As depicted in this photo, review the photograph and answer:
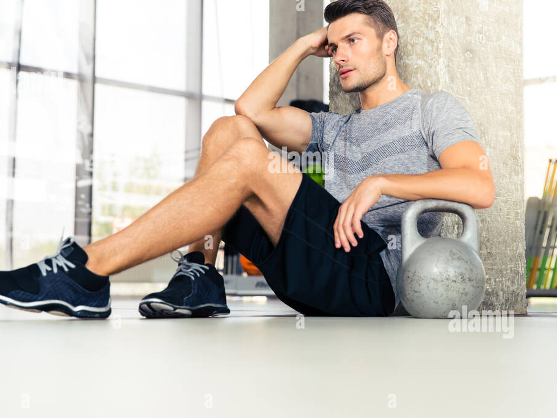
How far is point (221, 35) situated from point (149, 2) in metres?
0.90

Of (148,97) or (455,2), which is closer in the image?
(455,2)

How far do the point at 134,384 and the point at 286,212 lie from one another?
106cm

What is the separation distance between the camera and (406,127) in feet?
6.67

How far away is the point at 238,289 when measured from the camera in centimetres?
568

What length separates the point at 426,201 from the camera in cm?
183

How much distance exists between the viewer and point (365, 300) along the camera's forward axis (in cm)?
199

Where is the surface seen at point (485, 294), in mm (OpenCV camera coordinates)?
(719, 295, 2492)

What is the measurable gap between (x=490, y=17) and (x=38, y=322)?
1.87 metres

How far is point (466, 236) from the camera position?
6.27ft

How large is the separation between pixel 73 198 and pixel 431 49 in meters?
5.10

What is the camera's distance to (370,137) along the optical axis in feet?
6.89

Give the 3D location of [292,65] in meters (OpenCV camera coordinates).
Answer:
(0.04, -0.46, 2.31)

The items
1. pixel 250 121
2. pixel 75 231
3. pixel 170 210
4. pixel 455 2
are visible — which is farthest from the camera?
pixel 75 231

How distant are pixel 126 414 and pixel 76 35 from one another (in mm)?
6750

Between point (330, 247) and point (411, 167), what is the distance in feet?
1.19

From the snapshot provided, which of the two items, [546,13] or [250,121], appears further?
[546,13]

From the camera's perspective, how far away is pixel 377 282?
196cm

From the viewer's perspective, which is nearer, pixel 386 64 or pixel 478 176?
pixel 478 176

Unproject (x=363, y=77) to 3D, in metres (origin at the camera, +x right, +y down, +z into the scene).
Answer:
(0.25, -0.40, 2.16)

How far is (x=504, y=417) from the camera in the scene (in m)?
0.65

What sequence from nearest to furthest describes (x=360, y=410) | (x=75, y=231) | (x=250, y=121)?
(x=360, y=410) → (x=250, y=121) → (x=75, y=231)

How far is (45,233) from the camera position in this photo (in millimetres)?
6615
